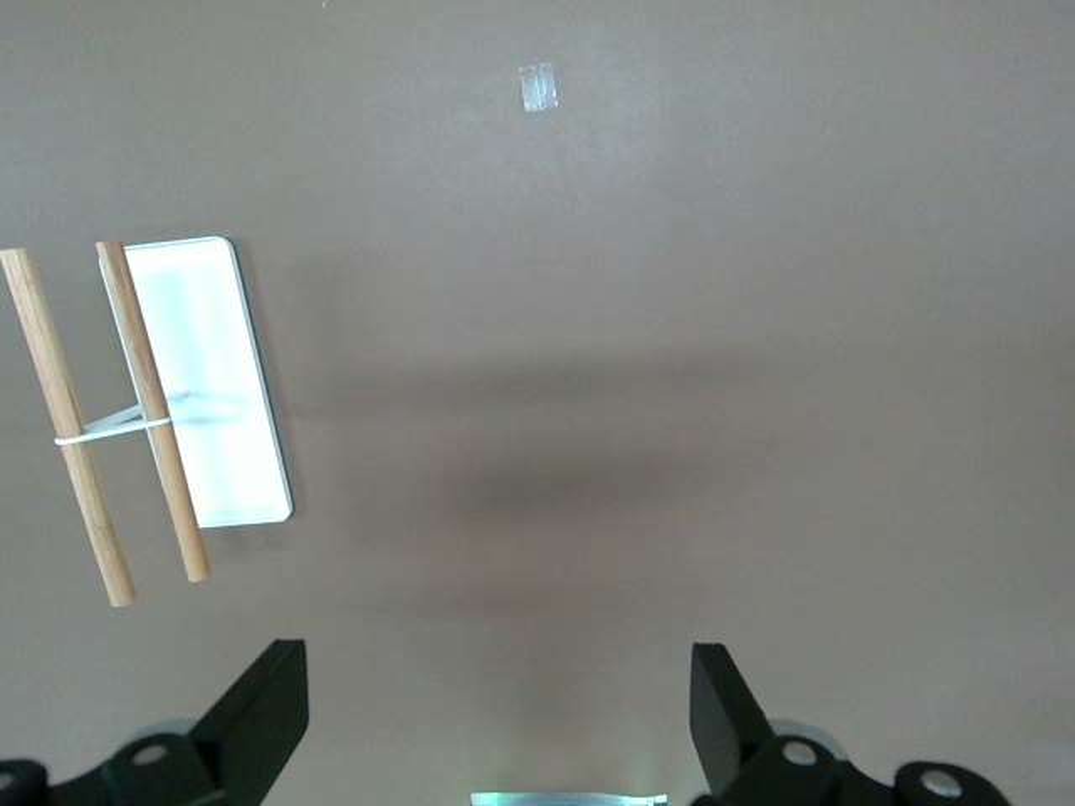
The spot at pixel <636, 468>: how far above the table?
roughly 0.0 centimeters
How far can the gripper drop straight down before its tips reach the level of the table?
roughly 37.0 centimeters
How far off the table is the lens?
roughly 51.1 centimeters
